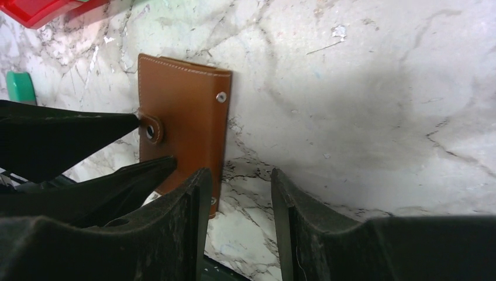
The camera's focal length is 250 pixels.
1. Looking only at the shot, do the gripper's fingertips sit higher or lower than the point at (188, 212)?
higher
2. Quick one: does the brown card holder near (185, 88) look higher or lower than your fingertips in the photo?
higher
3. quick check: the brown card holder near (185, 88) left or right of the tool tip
left
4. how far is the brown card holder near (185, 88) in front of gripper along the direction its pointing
approx. 5.1 cm
